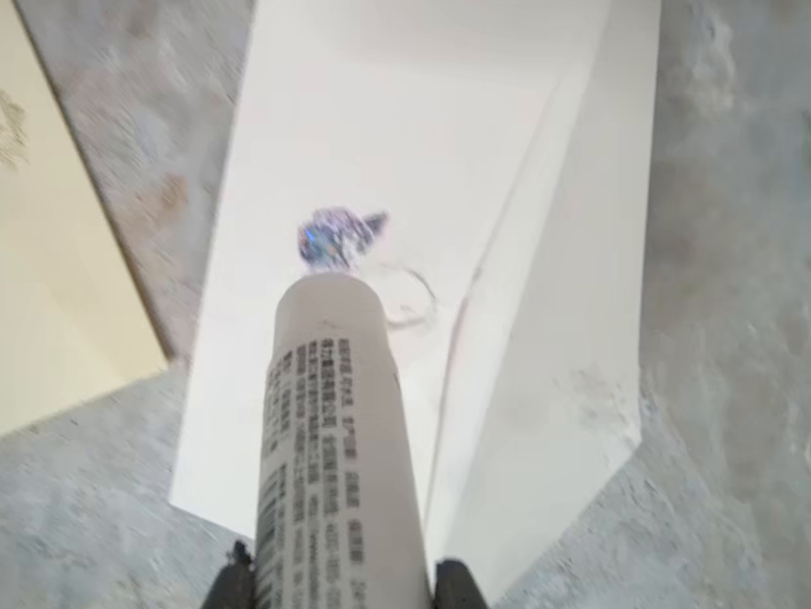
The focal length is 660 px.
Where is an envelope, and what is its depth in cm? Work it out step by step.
Pixel: (376, 80)
Endpoints: (215, 217), (643, 293)
Apparent span = sqrt((643 - 215)**2 + (293 - 217)**2) = 435 px
Physical span ~ 14.8 cm
Depth = focal length * physical span / apparent span = 660 * 14.8 / 435 = 22.5 cm
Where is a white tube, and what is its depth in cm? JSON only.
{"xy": [322, 407], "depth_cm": 10.7}
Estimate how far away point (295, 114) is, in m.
0.232
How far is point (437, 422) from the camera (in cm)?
23.8
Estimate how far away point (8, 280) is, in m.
0.277
